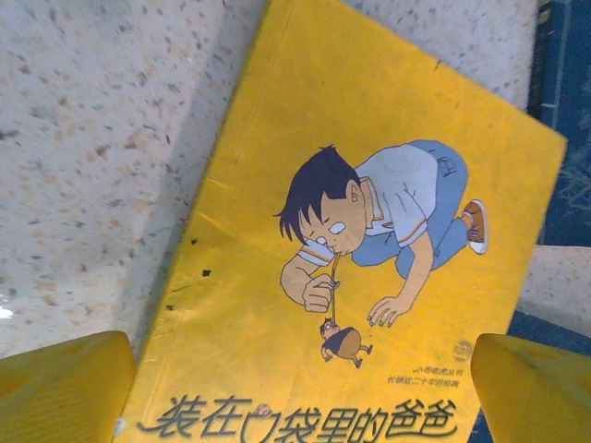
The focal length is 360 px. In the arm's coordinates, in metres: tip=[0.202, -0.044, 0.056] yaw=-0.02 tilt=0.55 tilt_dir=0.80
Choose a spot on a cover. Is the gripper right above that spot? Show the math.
Cover: pixel (366, 221)
Where the gripper would land: (262, 311)
Offset right in the image ≈ 0.040 m
Offset up in the image ≈ 0.031 m
Image right, in the arm's axes = (cos(yaw), sin(yaw)) = (cos(-0.02), sin(-0.02)) = (1.000, -0.020)
Image up, in the arm's axes = (-sin(yaw), cos(yaw)) = (0.020, 1.000)
Move = offset right × image right + offset up × image up = 0.040 × (1.000, -0.020) + 0.031 × (0.020, 1.000) = (0.041, 0.030) m
Goal = tip + move = (0.202, -0.044) + (0.041, 0.030) = (0.243, -0.014) m
Distance to move = √(0.041² + 0.030²) = 0.051 m
Lined up (within 0.02 m)? 0.051 ≥ 0.02, so no
